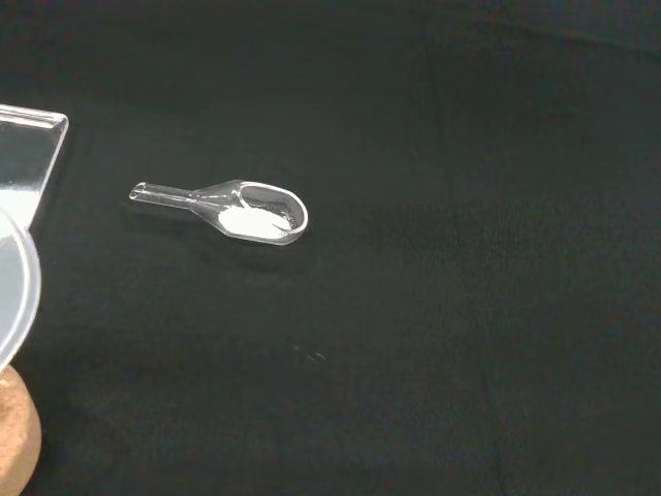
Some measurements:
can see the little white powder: yes
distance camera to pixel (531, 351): 0.388 m
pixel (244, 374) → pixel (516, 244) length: 0.211 m
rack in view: no
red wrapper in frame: no
